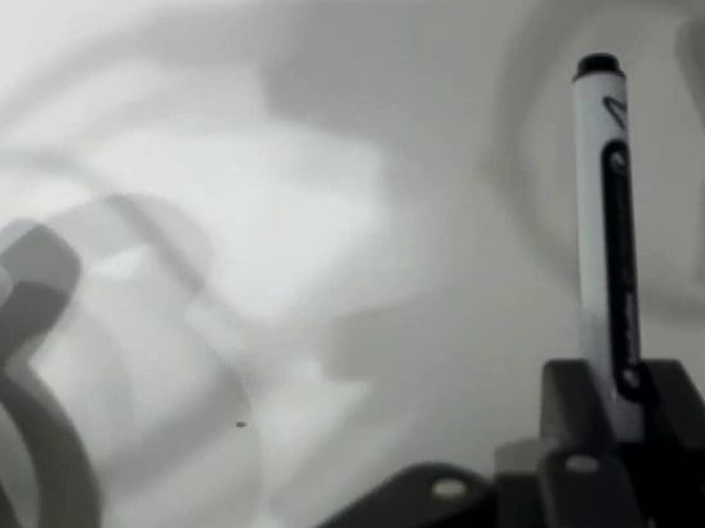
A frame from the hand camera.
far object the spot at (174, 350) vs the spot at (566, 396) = the spot at (174, 350)
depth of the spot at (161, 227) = 260 mm
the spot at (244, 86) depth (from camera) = 246 mm
